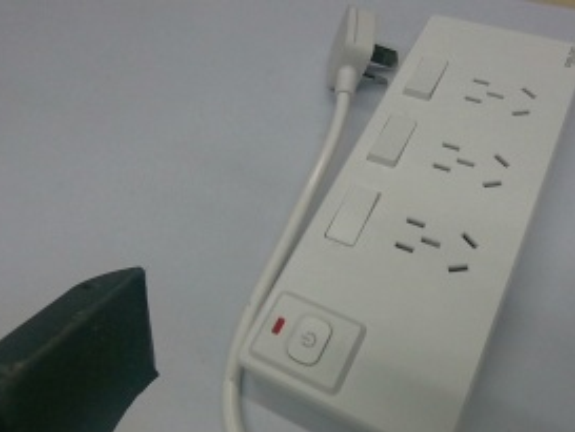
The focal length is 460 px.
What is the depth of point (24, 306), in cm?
22.8
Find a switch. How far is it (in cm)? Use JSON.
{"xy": [422, 83], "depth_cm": 22.7}
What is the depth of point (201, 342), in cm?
20.7
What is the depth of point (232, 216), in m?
0.237
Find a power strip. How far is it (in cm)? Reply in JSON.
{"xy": [371, 329], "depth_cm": 17.5}
